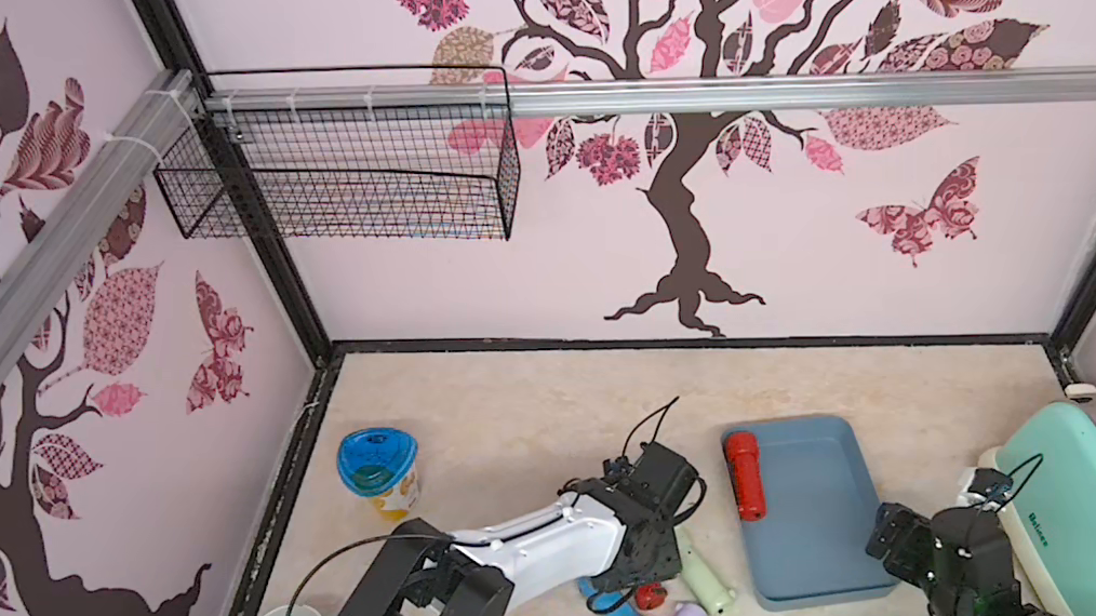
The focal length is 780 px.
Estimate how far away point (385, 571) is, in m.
0.53
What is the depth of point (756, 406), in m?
1.16
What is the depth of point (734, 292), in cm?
122.8
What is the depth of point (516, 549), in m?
0.57
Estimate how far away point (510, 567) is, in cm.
54.5
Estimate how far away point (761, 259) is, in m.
1.19
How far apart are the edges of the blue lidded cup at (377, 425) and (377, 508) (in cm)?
10.5
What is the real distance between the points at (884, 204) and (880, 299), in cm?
16.8
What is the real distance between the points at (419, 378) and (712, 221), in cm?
50.5
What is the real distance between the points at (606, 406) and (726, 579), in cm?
33.1
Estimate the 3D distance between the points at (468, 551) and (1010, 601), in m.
0.48
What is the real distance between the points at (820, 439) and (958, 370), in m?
0.27
